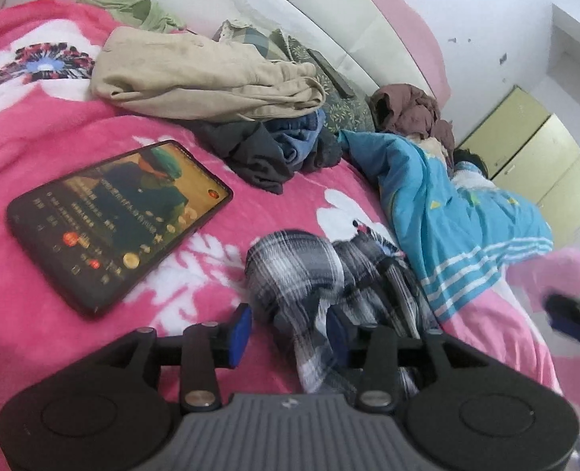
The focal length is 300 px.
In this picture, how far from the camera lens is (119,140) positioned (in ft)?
0.607

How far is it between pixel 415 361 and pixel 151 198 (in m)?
0.165

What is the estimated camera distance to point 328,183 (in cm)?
45.5

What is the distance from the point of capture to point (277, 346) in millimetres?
157

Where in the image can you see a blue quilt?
(457, 213)

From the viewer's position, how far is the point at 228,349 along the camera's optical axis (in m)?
0.089

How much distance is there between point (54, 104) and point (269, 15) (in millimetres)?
633

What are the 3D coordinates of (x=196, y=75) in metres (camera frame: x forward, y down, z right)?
(0.218, -0.137, -0.079)

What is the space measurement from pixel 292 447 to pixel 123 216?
0.469 ft

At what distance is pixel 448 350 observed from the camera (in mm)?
80

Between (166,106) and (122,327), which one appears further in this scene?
(166,106)

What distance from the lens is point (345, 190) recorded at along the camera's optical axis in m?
0.480

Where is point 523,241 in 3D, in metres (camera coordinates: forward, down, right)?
(0.631, 0.013, 0.639)

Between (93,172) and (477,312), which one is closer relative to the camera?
(93,172)

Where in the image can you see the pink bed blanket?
[26, 161]

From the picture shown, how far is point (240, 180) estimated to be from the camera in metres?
0.284

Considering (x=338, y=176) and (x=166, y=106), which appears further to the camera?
(x=338, y=176)

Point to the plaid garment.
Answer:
[297, 272]

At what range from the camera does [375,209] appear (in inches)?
21.03

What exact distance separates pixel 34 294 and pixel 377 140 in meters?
0.602

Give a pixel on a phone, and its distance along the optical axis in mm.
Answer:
[114,221], 137 mm
